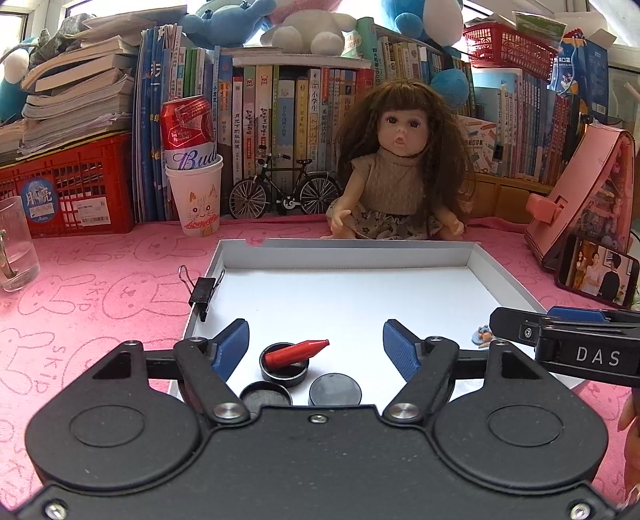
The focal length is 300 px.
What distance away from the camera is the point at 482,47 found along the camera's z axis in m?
0.440

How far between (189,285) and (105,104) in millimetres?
279

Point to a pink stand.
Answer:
(585, 193)

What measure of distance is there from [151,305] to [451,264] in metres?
0.334

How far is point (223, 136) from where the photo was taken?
1.329ft

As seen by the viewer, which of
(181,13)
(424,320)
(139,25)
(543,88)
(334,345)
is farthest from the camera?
(543,88)

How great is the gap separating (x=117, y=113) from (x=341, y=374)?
1.341 ft

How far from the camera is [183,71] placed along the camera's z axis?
13.12 inches

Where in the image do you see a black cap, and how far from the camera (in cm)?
[285, 370], 19.0 cm

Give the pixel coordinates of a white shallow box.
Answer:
(472, 250)

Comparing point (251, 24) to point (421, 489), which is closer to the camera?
point (421, 489)

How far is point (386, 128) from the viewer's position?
0.341m

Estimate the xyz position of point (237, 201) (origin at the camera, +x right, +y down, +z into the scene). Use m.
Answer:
(-0.122, -0.076, 0.436)

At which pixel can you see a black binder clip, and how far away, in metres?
[202, 290], 0.218 metres

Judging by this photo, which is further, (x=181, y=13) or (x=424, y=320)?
(x=181, y=13)

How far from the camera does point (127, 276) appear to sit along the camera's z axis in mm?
282

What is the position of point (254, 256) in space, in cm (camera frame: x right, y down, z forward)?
(-6.6, 0.4, 30.7)

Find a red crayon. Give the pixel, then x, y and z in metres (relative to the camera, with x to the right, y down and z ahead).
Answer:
(296, 351), at (-0.015, 0.066, 0.191)

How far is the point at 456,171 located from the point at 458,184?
23mm

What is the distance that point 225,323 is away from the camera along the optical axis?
23.2 centimetres

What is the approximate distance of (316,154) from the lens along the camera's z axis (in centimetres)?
44.7

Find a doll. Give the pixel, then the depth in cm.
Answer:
(394,176), 37.3 cm

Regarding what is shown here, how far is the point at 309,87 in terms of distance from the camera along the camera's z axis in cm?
40.7
